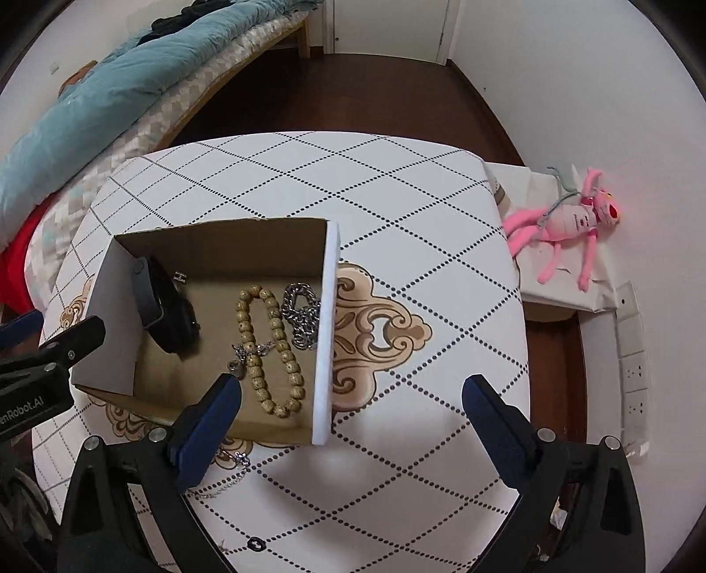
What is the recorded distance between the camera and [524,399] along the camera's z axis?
0.174 metres

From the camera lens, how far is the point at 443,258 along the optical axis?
0.218m

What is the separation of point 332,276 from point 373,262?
0.292 feet

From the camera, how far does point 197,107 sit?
18.72 inches

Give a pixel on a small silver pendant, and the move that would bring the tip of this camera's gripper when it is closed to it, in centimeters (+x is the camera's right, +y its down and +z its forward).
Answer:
[247, 353], offset (-7.3, 0.1, 4.8)

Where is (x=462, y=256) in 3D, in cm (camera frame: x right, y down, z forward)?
(9.6, -3.7, 22.0)

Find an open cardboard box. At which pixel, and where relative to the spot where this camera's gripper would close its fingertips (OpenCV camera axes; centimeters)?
(212, 240), offset (-9.2, -7.5, 2.9)

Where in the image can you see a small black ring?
[256, 545]

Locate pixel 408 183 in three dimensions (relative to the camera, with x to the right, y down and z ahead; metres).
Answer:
(0.057, -0.117, 0.251)

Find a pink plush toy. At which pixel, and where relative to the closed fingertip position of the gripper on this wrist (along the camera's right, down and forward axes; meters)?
(569, 225), offset (0.528, -0.216, 0.353)

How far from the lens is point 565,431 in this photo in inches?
20.58

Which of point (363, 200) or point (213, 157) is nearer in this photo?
point (363, 200)

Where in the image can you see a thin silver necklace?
(241, 460)

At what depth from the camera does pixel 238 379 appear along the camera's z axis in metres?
0.175

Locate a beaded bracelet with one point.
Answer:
(269,348)

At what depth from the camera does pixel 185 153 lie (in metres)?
0.274

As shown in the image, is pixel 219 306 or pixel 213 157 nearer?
pixel 219 306

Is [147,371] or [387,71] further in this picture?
[387,71]

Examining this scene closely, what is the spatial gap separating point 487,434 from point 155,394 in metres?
0.223

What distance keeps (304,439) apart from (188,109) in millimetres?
676

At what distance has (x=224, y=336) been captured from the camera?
0.611 ft

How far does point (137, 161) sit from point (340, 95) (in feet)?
3.867

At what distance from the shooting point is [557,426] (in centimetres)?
53.2
